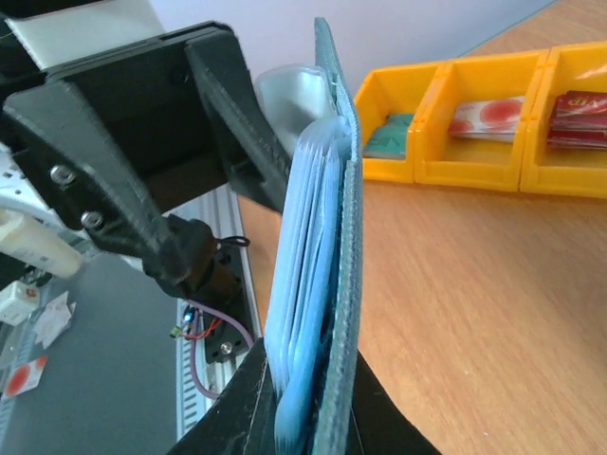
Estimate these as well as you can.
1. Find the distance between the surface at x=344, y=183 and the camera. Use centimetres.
~7.8 cm.
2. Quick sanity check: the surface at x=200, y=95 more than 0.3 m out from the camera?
No.
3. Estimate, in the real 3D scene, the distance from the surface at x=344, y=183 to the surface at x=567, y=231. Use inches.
~15.9 in.
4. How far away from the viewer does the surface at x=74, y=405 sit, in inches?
~21.6 in.
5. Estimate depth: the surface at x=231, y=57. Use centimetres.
~14.1 cm.
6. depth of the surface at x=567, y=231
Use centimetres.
~38.2 cm.
